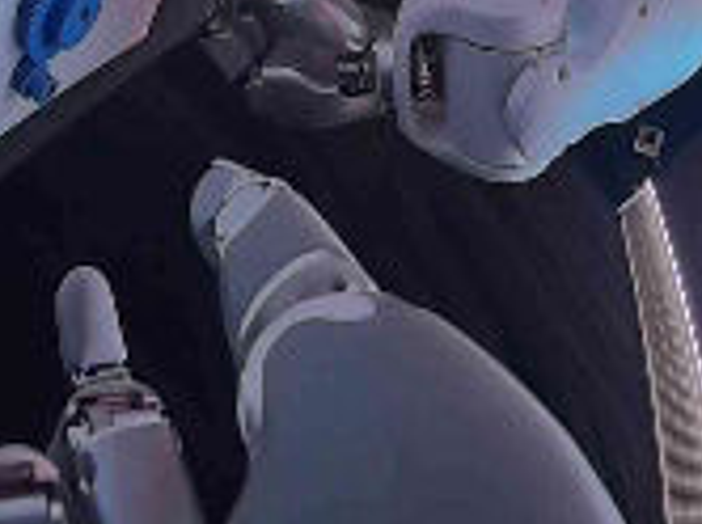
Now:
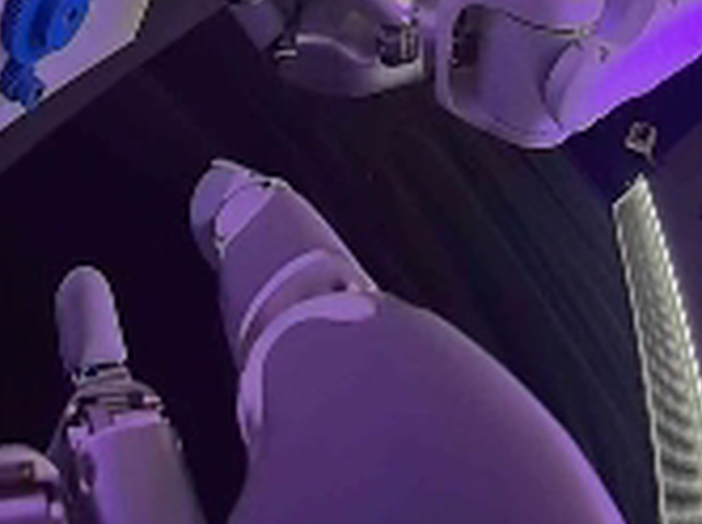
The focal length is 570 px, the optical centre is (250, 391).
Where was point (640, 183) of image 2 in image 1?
[647, 187]
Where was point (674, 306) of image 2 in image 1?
[679, 307]
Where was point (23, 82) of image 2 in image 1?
[36, 78]
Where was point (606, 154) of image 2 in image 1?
[611, 159]
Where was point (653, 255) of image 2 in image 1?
[659, 258]
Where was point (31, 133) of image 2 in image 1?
[43, 129]
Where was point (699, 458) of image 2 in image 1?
out of view
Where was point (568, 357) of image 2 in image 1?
[573, 359]
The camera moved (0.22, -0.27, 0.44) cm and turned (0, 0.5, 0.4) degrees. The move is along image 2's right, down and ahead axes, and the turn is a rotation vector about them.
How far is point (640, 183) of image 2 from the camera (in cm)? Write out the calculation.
Same point in image 1: (647, 187)
Lens distortion: too large to triangulate
Estimated depth ≈ 250.8 cm
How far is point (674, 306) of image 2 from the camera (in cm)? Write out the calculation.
Same point in image 1: (679, 307)
Lens distortion: too large to triangulate
Estimated depth ≈ 185.6 cm
